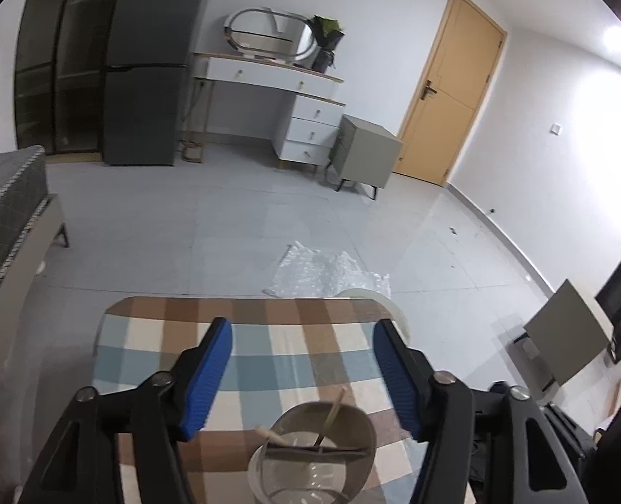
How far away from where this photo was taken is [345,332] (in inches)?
20.33

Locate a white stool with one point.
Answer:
(395, 315)

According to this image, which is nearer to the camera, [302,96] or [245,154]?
[302,96]

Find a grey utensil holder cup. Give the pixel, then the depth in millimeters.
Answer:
(316, 457), 215 millimeters

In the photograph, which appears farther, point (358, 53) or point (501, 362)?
point (358, 53)

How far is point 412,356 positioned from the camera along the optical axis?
0.284 feet

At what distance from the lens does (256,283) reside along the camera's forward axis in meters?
1.02

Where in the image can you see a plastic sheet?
[324,269]

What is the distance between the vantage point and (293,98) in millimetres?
1558

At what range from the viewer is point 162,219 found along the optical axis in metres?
1.12

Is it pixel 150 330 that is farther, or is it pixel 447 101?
pixel 447 101

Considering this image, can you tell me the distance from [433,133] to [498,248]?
4.286 feet

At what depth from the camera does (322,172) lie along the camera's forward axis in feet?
6.79

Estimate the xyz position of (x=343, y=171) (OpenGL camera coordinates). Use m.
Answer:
(0.219, 0.524, -1.751)

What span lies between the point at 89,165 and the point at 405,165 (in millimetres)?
2739

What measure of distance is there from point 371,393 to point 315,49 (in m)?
2.08

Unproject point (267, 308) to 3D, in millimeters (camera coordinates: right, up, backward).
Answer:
(-80, -106, -505)

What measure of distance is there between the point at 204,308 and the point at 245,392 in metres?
0.17

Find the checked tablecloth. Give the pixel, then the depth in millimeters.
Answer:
(258, 355), 426 millimeters

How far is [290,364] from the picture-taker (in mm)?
431

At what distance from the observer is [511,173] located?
2.14 m
